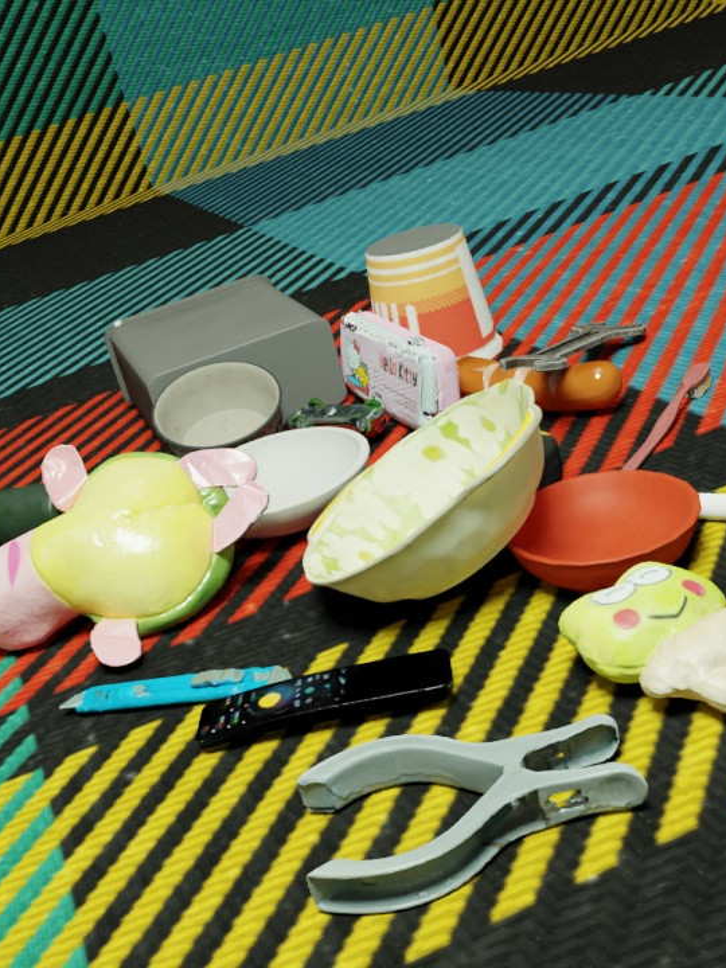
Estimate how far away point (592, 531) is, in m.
0.757
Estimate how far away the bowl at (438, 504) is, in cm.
79.9
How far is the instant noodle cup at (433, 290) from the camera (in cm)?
119.8
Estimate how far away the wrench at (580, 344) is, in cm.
103.9
